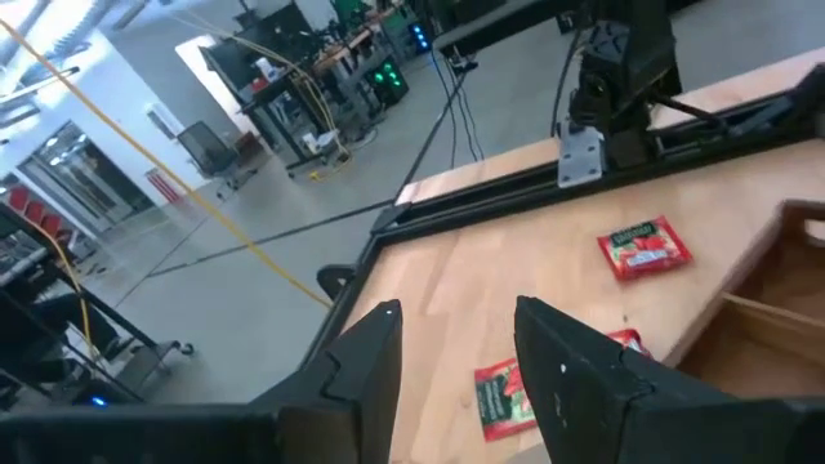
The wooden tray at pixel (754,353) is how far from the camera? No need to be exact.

11 in, roughly.

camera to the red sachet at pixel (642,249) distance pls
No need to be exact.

It's roughly 15 in from the lens.

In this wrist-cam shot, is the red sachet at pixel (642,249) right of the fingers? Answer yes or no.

yes

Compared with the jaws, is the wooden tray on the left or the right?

For the wooden tray, it's right.

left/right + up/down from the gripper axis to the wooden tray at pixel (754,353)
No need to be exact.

You'd move 9 in to the right and 4 in down.

